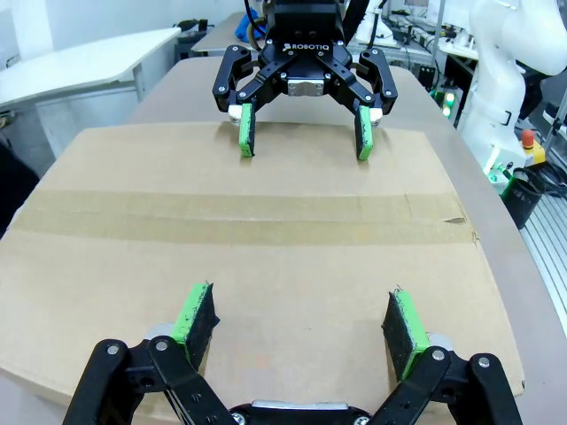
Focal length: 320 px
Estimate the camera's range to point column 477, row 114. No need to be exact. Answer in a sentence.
It's 56 centimeters away.

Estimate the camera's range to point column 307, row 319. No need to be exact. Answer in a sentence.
It's 15 centimeters away.

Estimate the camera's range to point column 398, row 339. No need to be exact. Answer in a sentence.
It's 11 centimeters away.

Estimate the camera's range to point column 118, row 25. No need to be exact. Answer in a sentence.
It's 171 centimeters away.

